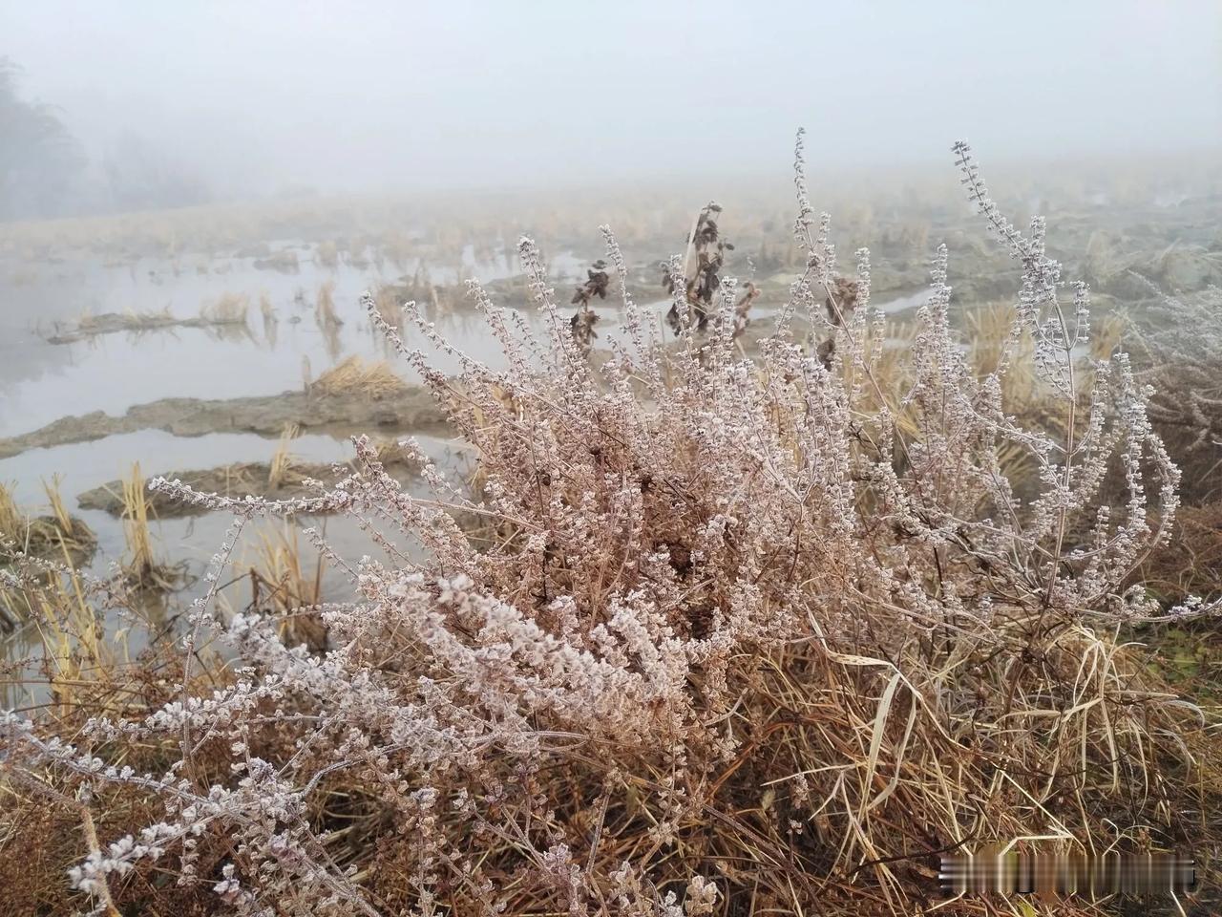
Which would the camera see as farther away: the dry vegetation clump seen at (287,588) or the point at (1220,629)?
dry vegetation clump seen at (287,588)
how far apart the point at (1189,564) and the dry vegetation clump seen at (287,588)
Report lengths in metres. No need to be exact. Leave out the unit.
2.0
Range to the point at (1205,478), in metres? No need to be exact. Leave out the unit.
2.1
What distance separates the point at (1189,564) from the camera, in metres? No need to be exact. Leave out the unit.
1.8
How far away does the point at (1132,716) sit from the point where this was shot, in metres? No need to be exact. Leave out the unit.
1.4
Tell me how far it is between the point at (1220,629) and the point at (1205,478). Report lengths in metres. No need to be exact. Leave out the unit.
0.6
